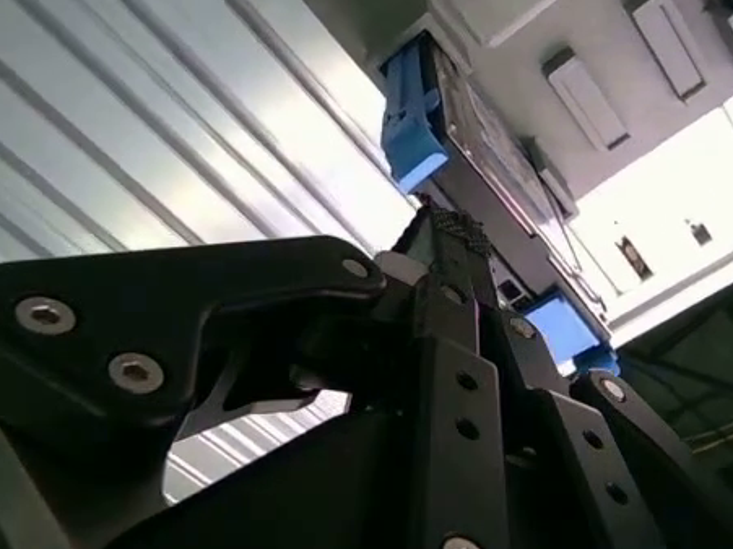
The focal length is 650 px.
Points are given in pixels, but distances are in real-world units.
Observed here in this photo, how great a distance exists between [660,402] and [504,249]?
145.3 cm

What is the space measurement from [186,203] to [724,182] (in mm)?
313

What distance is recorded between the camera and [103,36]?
0.335 meters

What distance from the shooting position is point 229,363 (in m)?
0.101

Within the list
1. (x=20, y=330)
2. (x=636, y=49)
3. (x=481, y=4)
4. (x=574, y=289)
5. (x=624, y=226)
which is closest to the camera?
(x=20, y=330)

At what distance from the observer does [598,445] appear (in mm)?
92

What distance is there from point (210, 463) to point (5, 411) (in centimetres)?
46.1

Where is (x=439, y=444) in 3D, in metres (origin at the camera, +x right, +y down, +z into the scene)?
(0.009, 0.020, 0.077)

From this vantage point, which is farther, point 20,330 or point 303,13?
point 303,13

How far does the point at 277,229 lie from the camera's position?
39.1cm

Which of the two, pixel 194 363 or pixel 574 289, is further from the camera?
pixel 574 289

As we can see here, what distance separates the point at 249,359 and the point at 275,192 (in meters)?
0.283

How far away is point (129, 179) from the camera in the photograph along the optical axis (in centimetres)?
37.7

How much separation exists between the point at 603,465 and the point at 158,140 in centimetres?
33.0

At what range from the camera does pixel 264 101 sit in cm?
34.9

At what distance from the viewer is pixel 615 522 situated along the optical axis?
7.6cm

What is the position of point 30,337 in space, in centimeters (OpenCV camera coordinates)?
(-3.6, 0.7, 7.1)

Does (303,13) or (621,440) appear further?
(303,13)

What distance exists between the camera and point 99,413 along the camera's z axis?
6.7cm

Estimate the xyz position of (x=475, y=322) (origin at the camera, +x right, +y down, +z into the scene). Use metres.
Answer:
(0.020, 0.009, 0.115)

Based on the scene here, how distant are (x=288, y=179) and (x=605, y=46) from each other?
0.183m

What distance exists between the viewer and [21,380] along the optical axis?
0.225ft

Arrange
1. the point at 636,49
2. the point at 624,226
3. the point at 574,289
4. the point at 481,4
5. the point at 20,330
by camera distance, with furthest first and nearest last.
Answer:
the point at 624,226
the point at 636,49
the point at 574,289
the point at 481,4
the point at 20,330
